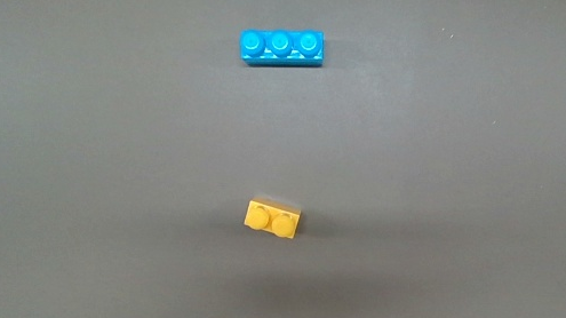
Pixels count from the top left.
I need the width of the yellow block near (273, 217). Round it. Answer: approximately 4 centimetres
What is the longest measurement of the yellow block near (273, 217)? Round it. Answer: approximately 6 centimetres
